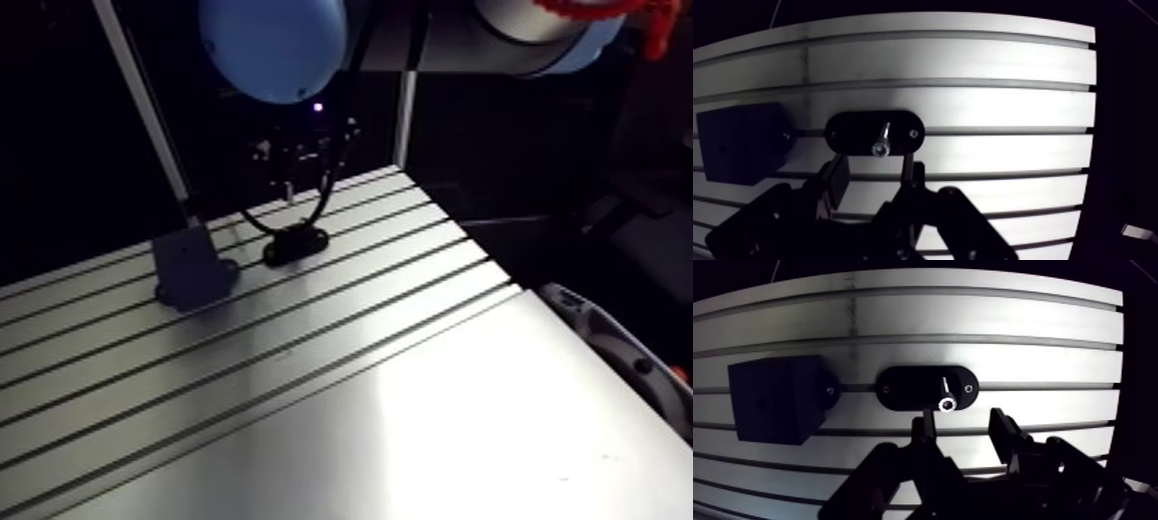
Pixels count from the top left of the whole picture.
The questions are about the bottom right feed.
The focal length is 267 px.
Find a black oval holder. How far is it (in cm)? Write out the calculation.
Position in the image: (900, 389)
Edge pixels: (875, 393), (978, 393)
Apparent size = 978 - 875 = 103 px
Actual size ~ 10.3 cm
Depth = focal length * actual size / apparent size = 267 * 10.3 / 103 = 26.7 cm
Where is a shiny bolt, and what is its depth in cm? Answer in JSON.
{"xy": [947, 396], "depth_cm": 22.3}
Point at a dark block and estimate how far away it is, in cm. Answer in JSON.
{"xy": [775, 399], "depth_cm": 20.8}
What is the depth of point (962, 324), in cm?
26.1
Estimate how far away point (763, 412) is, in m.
0.210
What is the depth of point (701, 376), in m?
0.275
